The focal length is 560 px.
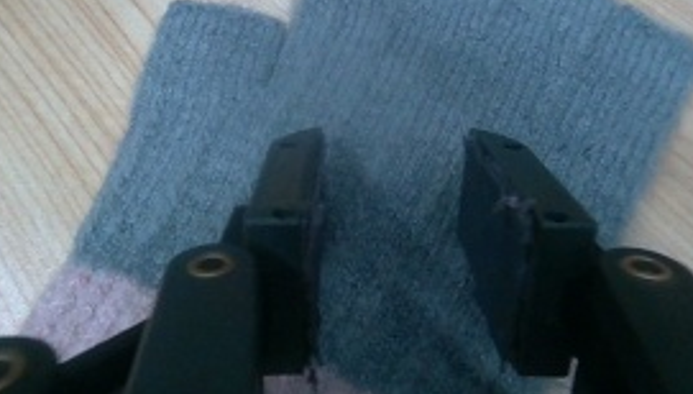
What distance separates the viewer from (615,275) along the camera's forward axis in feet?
0.218

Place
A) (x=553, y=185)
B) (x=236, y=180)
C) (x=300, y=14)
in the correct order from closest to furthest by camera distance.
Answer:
(x=553, y=185) → (x=236, y=180) → (x=300, y=14)

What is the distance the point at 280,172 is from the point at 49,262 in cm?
6.1

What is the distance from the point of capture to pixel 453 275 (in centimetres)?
9.2

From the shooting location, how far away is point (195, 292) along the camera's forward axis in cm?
6.3

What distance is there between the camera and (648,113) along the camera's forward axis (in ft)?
0.338

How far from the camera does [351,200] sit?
9.6 centimetres

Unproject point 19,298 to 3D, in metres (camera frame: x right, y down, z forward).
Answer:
(-0.065, 0.020, 0.110)

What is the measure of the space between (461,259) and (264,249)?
3.7cm

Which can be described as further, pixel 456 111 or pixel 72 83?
pixel 72 83

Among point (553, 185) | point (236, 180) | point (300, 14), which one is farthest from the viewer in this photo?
point (300, 14)

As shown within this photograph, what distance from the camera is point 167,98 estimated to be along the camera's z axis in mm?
107

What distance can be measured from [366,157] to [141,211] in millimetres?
41

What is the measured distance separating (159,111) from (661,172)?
0.102m

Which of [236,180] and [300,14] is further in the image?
[300,14]

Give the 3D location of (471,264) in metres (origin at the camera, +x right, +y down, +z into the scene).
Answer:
(0.020, 0.010, 0.089)

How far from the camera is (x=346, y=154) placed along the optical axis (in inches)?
3.87

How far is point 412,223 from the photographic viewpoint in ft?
0.312

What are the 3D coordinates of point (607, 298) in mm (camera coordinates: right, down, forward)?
(30, 11, 64)

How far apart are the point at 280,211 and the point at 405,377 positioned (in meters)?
0.033

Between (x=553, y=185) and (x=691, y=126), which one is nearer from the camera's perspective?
(x=553, y=185)

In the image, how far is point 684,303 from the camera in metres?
0.063

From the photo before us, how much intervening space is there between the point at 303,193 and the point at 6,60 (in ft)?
0.315
